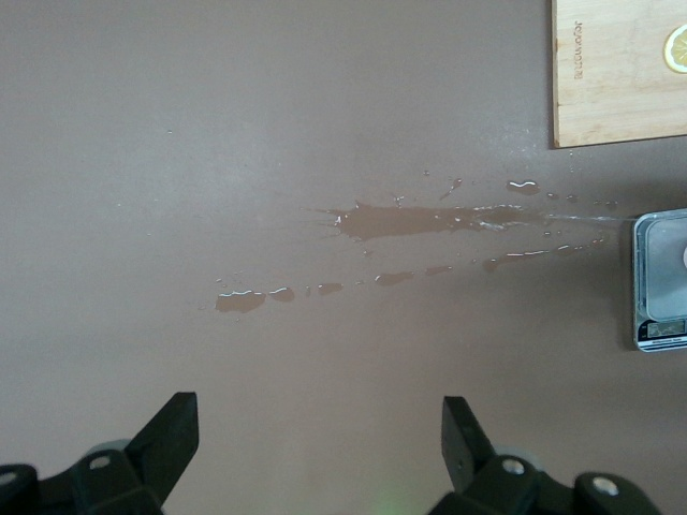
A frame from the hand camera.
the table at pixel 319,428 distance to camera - 25.7 in
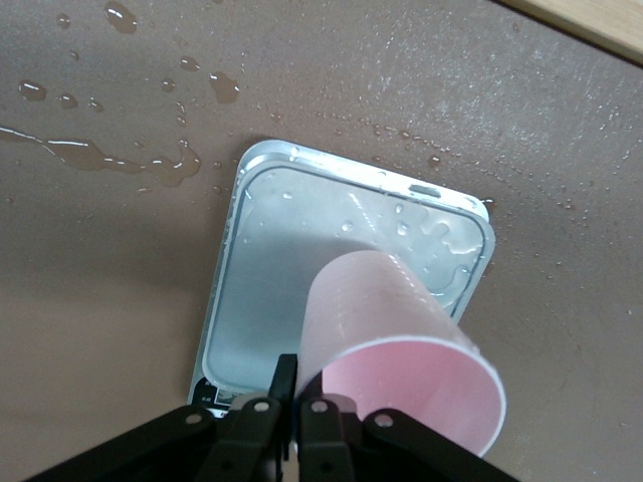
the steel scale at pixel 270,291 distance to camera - 8.4 in
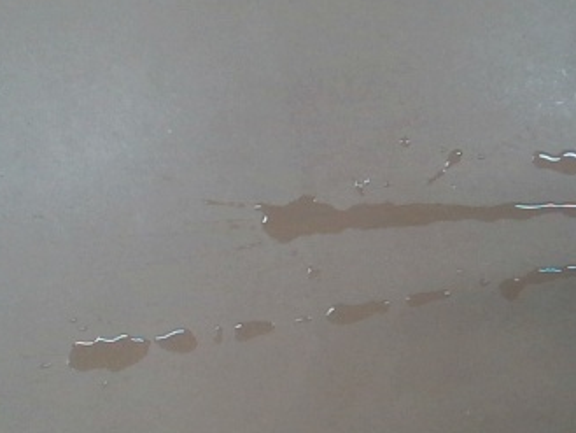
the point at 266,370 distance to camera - 24.2 in
